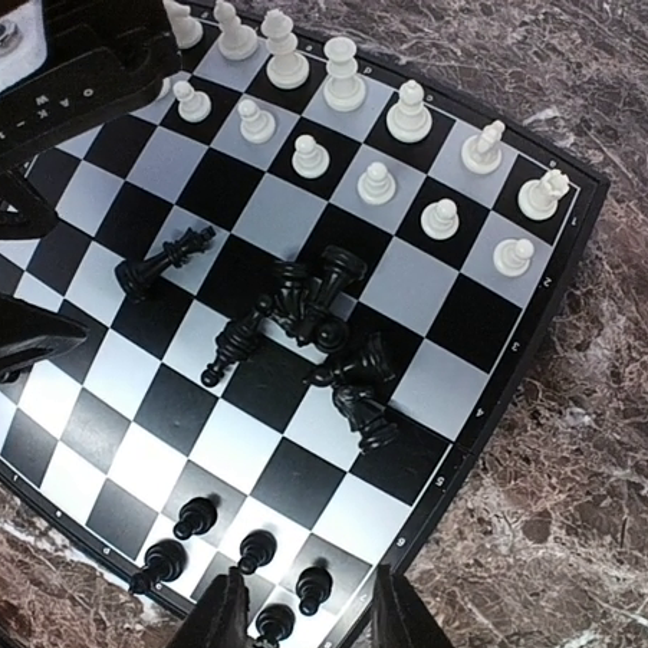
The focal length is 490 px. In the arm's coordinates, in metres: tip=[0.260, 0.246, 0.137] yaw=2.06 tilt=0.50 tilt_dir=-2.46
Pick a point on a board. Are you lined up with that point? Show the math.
Board: pixel (111, 434)
Going straight down, the gripper lands at: (336, 479)
Gap right in the picture ≈ -0.105 m
Gap up in the picture ≈ 0.016 m
Picture right, in the arm's axes = (cos(yaw), sin(yaw)) = (cos(2.06), sin(2.06)) = (-0.470, 0.883)
Picture up, in the arm's axes = (-sin(yaw), cos(yaw)) = (-0.883, -0.470)
Move = gap right × picture right + gap up × picture up = -0.105 × (-0.470, 0.883) + 0.016 × (-0.883, -0.470) = (0.035, -0.100) m
Goal = tip + move = (0.260, 0.246) + (0.035, -0.100) = (0.295, 0.146) m
Distance to move = √(0.035² + (-0.100)²) = 0.106 m
Lined up (within 0.02 m)? 0.106 ≥ 0.02, so no
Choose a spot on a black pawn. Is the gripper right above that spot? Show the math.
Black pawn: pixel (197, 516)
Going straight down, the gripper lands at: (336, 479)
Gap right in the picture ≈ -0.060 m
Gap up in the picture ≈ -0.018 m
Picture right, in the arm's axes = (cos(yaw), sin(yaw)) = (cos(2.06), sin(2.06)) = (-0.470, 0.883)
Picture up, in the arm's axes = (-sin(yaw), cos(yaw)) = (-0.883, -0.470)
Move = gap right × picture right + gap up × picture up = -0.060 × (-0.470, 0.883) + (-0.018) × (-0.883, -0.470) = (0.044, -0.045) m
Goal = tip + move = (0.260, 0.246) + (0.044, -0.045) = (0.304, 0.201) m
Distance to move = √(0.044² + (-0.045)²) = 0.063 m
Lined up (within 0.02 m)? 0.063 ≥ 0.02, so no
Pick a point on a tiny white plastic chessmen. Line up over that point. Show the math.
Tiny white plastic chessmen: pixel (482, 154)
Going straight down, the gripper lands at: (336, 479)
Gap right in the picture ≈ 0.062 m
Gap up in the picture ≈ 0.132 m
Picture right, in the arm's axes = (cos(yaw), sin(yaw)) = (cos(2.06), sin(2.06)) = (-0.470, 0.883)
Picture up, in the arm's axes = (-sin(yaw), cos(yaw)) = (-0.883, -0.470)
Move = gap right × picture right + gap up × picture up = 0.062 × (-0.470, 0.883) + 0.132 × (-0.883, -0.470) = (-0.146, -0.007) m
Goal = tip + move = (0.260, 0.246) + (-0.146, -0.007) = (0.114, 0.239) m
Distance to move = √((-0.146)² + (-0.007)²) = 0.146 m
Lined up already (within 0.02 m)? 0.146 ≥ 0.02, so no
